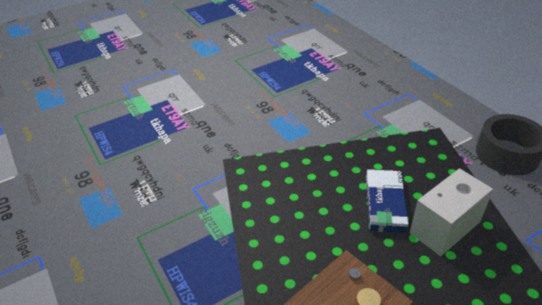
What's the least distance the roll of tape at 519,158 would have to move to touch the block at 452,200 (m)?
About 0.11 m
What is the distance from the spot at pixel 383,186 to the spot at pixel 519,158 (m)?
About 0.22 m
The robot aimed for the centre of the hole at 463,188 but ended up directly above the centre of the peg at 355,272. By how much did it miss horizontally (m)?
About 0.19 m
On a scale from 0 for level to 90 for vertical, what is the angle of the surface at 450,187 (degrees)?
About 0°
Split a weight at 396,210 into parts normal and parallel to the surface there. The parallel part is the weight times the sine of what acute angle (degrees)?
About 0°
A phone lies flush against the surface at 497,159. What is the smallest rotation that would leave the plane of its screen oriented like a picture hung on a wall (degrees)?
About 0°
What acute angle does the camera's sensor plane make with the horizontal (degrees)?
About 48°
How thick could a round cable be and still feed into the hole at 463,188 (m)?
About 0.02 m
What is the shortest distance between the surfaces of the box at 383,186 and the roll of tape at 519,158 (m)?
About 0.15 m
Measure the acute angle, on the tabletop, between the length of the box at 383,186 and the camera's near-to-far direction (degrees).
About 8°
